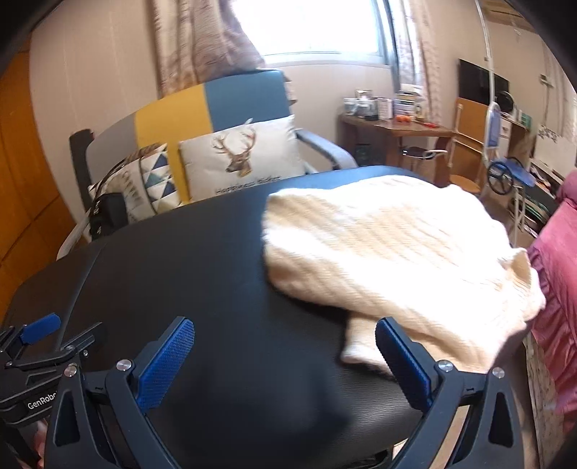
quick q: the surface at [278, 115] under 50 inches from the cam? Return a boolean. True
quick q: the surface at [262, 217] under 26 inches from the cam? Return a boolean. True
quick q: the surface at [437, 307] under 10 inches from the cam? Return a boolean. True
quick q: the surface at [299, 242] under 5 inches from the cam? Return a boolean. False
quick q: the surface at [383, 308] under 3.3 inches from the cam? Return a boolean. False
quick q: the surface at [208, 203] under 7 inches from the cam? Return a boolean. False
